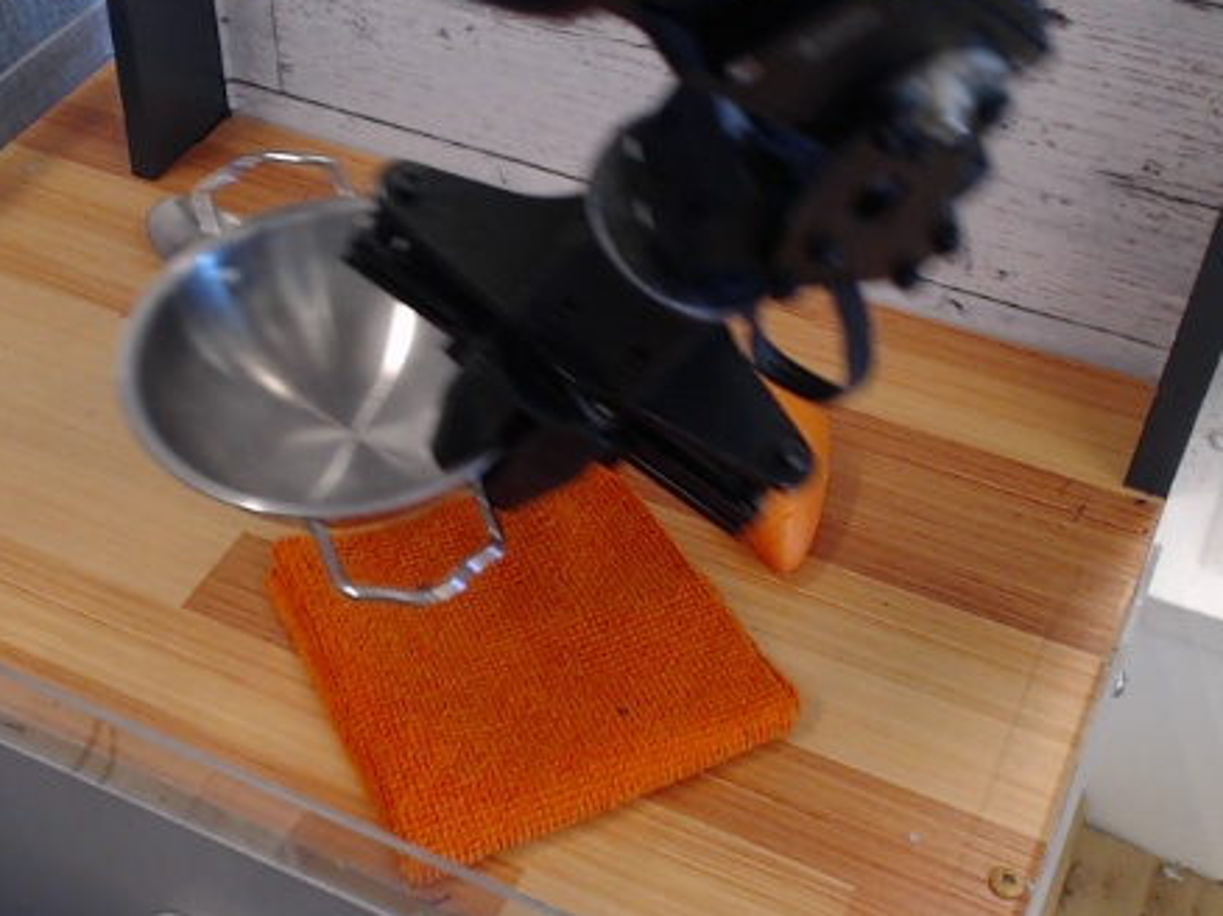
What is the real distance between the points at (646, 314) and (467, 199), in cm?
5.0
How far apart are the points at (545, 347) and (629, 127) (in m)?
0.050
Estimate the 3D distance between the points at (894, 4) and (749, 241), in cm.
7.9
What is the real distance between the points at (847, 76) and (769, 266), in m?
0.062
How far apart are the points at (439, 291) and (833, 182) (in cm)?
11.8
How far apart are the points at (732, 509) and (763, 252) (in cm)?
8.6
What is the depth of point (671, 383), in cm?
33.6
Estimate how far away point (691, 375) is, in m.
0.339
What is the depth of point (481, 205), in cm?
33.6
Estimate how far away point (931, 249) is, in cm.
28.1
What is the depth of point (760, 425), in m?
0.340
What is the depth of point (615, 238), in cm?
28.8
